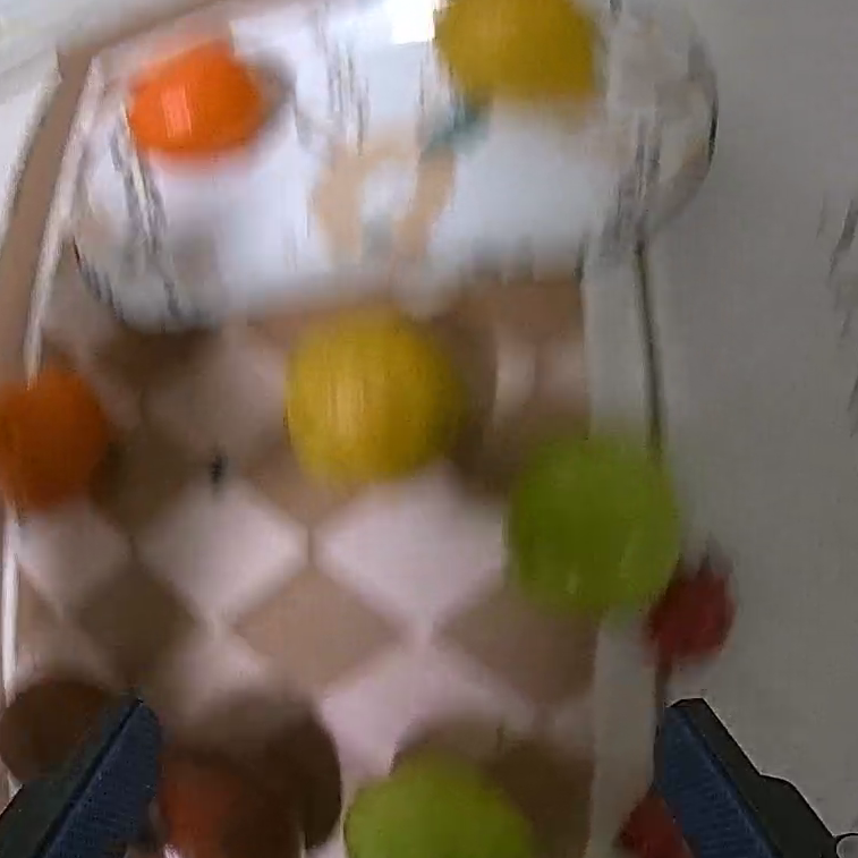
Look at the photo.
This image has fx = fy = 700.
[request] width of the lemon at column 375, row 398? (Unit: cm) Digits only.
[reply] 5.4
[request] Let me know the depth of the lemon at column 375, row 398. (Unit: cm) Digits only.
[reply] 20.4
